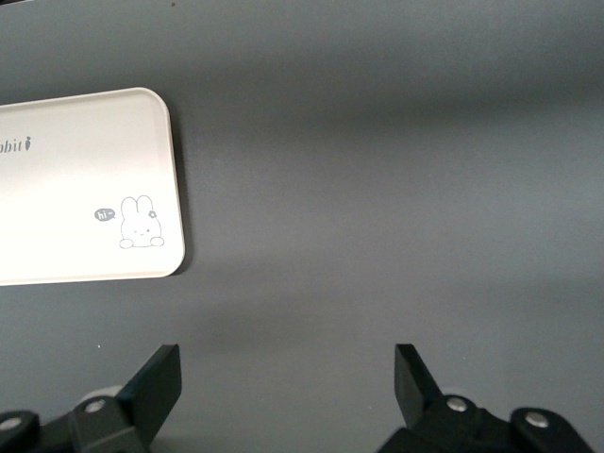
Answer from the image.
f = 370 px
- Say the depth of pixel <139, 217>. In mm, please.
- 445 millimetres
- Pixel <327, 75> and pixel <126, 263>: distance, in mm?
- 329 millimetres
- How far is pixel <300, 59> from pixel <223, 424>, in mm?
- 453 millimetres
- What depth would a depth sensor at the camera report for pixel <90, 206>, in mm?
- 452 millimetres
